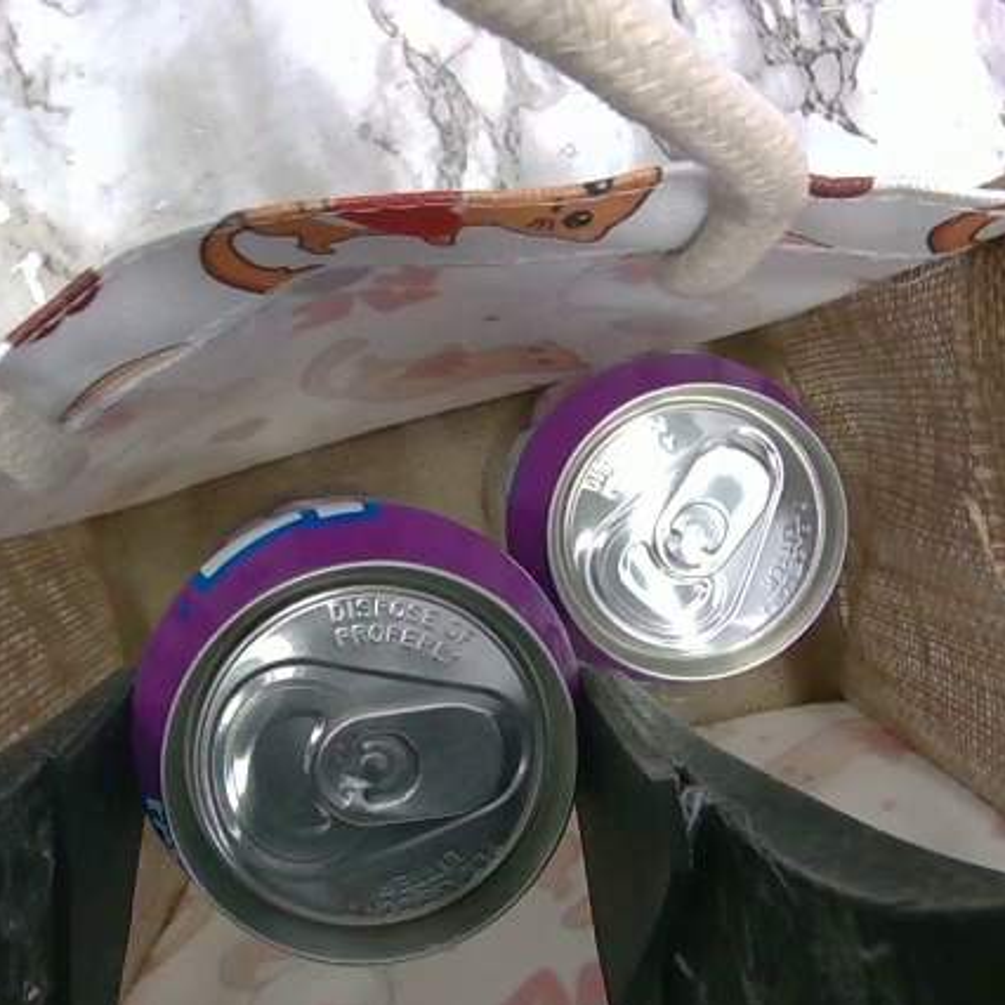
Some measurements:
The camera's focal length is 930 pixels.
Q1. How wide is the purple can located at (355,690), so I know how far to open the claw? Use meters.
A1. 0.058 meters

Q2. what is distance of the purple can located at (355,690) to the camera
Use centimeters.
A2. 11.9 centimeters

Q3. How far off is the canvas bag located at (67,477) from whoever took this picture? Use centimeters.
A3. 15.5 centimeters

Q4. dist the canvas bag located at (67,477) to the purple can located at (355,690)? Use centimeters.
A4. 6.9 centimeters

